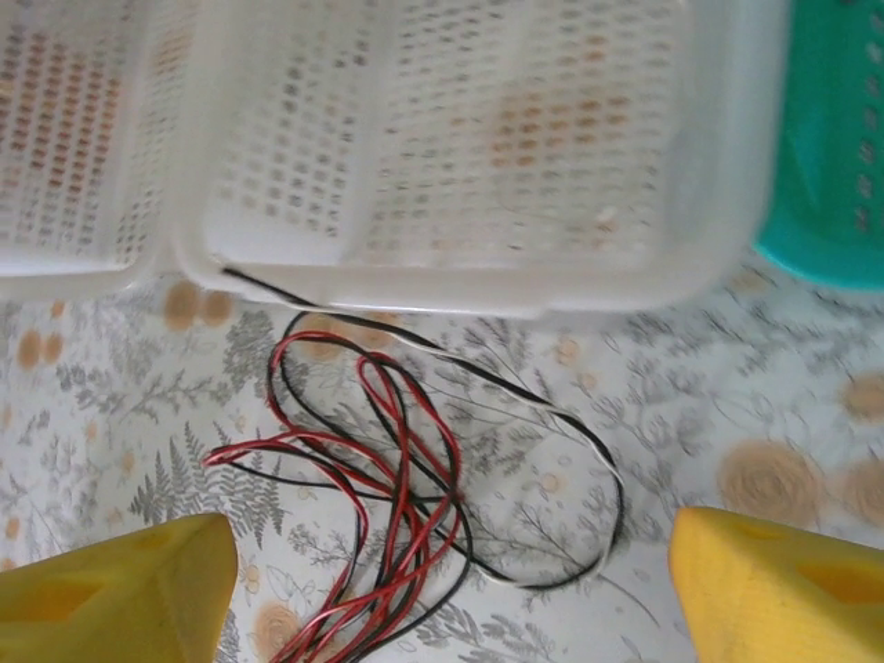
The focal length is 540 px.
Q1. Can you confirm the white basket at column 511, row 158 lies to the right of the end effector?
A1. Yes

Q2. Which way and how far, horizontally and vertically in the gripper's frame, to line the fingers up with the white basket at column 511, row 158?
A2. 3.8 cm to the right and 3.2 cm up

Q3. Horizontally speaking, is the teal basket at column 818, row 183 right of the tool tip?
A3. Yes

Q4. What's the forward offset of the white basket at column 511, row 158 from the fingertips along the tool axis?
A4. 24.6 cm

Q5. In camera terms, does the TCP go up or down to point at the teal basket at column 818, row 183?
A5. Up

